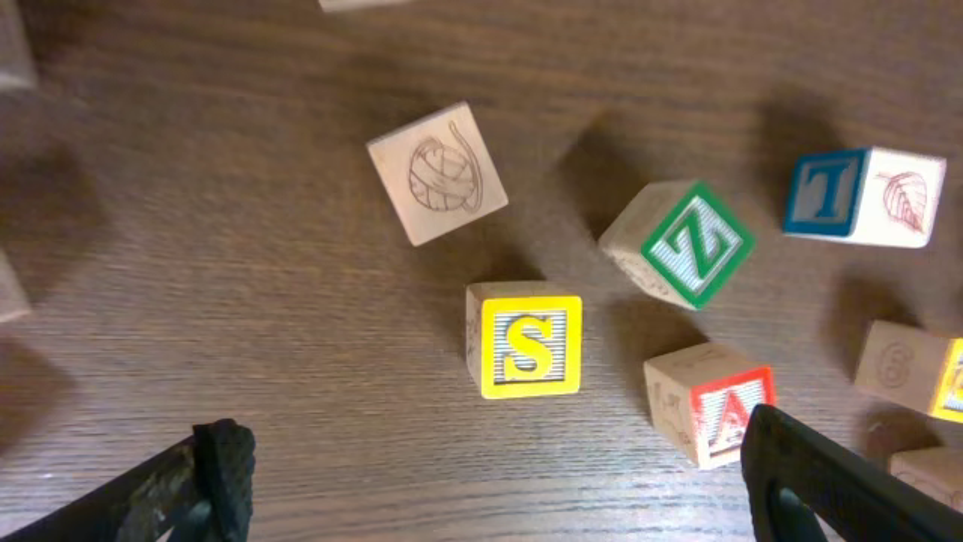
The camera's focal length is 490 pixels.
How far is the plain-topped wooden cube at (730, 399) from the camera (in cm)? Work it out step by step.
True span ≈ 4.3 cm
Edges: (653, 421), (773, 388)
Span in the image = √((773 - 653)² + (421 - 388)²) = 124 px
Distance from the camera = focal length × true span / span in the image = 490 × 4.3 / 124 = 17.0 cm
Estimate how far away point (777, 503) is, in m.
0.083
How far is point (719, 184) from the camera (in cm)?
18.7
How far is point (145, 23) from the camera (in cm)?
14.7
